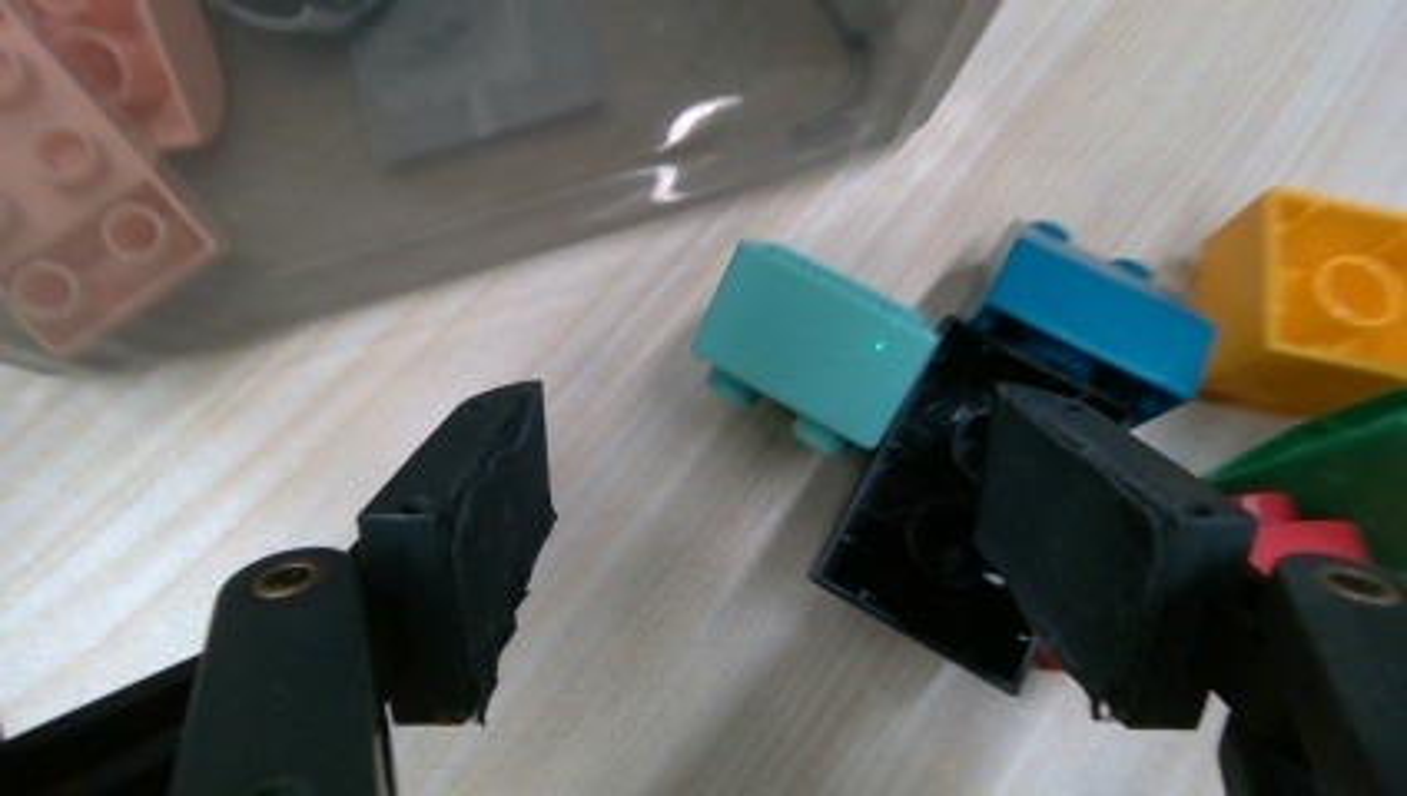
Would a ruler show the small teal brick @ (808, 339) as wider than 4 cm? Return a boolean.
false

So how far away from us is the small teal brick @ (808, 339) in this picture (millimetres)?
107 mm

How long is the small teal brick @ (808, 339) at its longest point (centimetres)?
3.1 cm

